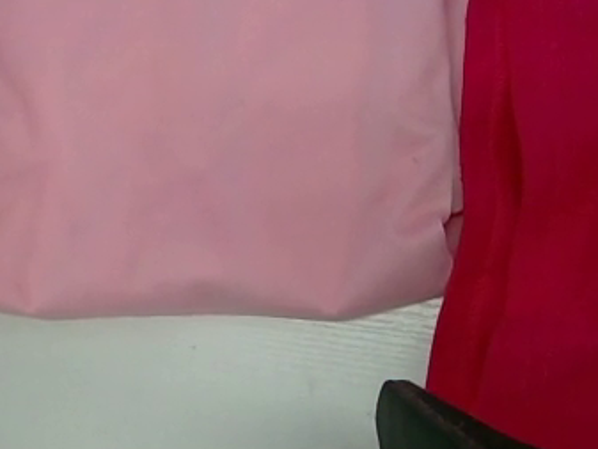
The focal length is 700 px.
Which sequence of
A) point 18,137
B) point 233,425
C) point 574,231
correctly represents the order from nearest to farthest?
point 574,231, point 233,425, point 18,137

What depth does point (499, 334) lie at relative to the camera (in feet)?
0.92

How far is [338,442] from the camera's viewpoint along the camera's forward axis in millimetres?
299

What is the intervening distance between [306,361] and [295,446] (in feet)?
0.13

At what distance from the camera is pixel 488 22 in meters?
0.31

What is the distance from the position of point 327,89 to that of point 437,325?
0.355ft

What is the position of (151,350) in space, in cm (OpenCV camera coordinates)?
(-7.1, 6.1, 32.6)

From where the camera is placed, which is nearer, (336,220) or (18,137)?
(336,220)

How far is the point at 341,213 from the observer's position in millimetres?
293

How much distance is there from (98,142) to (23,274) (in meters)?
0.07

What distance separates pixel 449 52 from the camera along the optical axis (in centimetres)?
30.3

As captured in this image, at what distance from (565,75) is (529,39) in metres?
0.02

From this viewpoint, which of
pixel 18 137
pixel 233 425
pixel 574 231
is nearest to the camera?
pixel 574 231

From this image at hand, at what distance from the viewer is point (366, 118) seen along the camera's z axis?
0.969 ft

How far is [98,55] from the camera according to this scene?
1.097ft

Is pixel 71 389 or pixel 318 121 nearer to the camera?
pixel 318 121

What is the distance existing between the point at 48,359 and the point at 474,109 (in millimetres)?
232

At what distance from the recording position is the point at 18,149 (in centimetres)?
33.5

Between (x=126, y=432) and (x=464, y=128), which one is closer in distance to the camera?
(x=464, y=128)

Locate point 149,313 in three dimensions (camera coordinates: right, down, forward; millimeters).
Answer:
(-71, 42, 324)

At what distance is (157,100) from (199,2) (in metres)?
0.05

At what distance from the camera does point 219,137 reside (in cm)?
31.3

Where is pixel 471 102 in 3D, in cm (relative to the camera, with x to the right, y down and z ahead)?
(6.9, -4.9, 30.3)
